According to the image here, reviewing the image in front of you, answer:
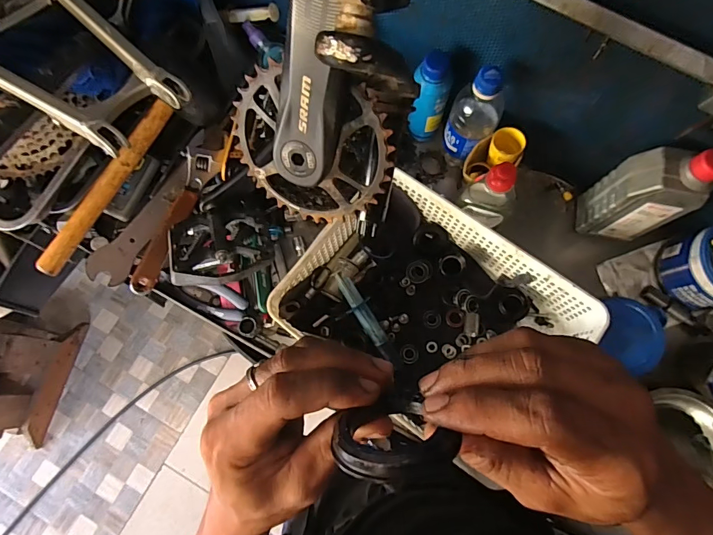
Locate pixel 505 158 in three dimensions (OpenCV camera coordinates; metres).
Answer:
(0.189, -0.138, 0.531)

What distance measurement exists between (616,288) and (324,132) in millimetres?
480

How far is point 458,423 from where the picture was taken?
0.570ft

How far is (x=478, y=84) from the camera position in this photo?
477 mm

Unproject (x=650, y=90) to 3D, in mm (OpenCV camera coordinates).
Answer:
(306, -184, 437)

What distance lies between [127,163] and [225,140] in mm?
131

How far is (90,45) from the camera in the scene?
51.9cm

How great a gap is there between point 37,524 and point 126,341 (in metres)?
0.570

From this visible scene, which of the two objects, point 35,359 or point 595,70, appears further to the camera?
point 35,359

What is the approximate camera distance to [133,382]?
53.87 inches

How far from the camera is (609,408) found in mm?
178

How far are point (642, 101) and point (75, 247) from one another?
2.316ft

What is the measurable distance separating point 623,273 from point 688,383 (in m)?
0.158

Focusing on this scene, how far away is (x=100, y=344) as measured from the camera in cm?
139.4

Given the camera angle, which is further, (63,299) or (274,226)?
(63,299)

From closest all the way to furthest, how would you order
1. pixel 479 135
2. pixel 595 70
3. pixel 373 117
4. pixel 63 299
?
pixel 373 117
pixel 595 70
pixel 479 135
pixel 63 299

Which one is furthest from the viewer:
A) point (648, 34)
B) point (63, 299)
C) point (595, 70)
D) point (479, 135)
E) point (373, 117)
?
point (63, 299)

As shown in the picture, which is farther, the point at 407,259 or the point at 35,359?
the point at 35,359

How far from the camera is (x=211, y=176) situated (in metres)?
0.588

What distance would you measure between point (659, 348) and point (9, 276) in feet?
3.312

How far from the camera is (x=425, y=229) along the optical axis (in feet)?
1.903

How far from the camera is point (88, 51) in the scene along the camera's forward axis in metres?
0.518

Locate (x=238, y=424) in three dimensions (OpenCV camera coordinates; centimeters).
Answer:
(-5.6, 7.5, 20.0)
